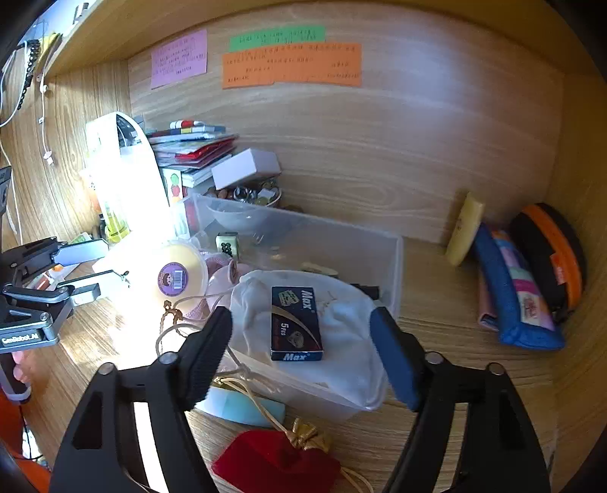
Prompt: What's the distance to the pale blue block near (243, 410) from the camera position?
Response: ~139 mm

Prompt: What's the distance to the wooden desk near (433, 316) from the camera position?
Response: ~220 mm

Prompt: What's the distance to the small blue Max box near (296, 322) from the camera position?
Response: ~123 mm

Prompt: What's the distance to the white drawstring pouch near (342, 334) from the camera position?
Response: ~119 mm

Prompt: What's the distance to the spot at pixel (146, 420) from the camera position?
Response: ~124 mm

